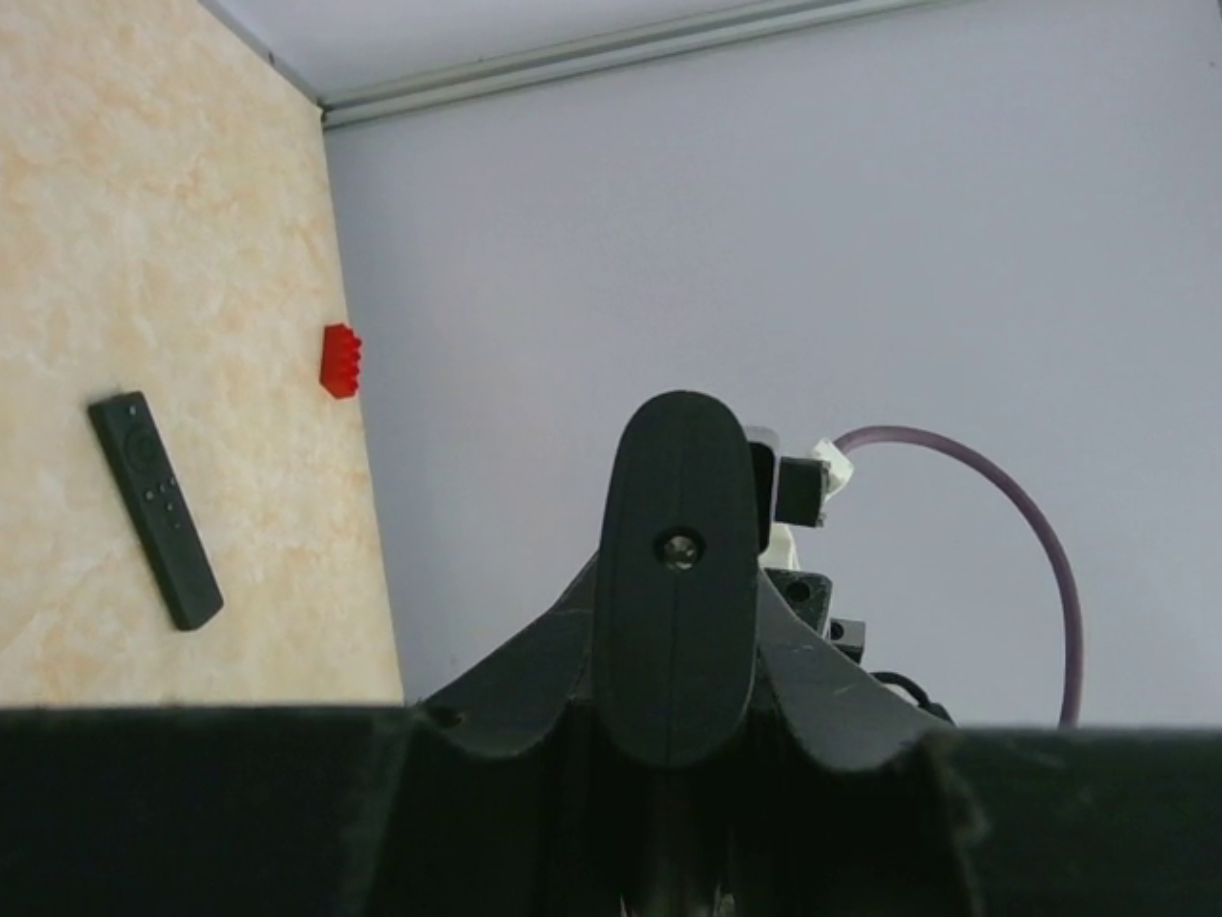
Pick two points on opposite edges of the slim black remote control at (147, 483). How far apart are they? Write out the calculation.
Physical size ≈ 14.9 cm
Opposite edges: (113, 398), (204, 621)
Apparent size = √((204 − 113)² + (621 − 398)²) = 241 px
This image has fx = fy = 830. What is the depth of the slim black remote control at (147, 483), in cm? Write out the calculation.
Distance = focal length × physical size ÷ apparent size = 830 × 14.9 ÷ 241 = 51.3 cm
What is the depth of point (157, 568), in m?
0.502
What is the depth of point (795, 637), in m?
0.096
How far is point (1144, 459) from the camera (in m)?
0.820
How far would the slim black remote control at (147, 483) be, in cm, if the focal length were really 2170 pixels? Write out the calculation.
Distance = focal length × physical size ÷ apparent size = 2170 × 14.9 ÷ 241 = 134.2 cm
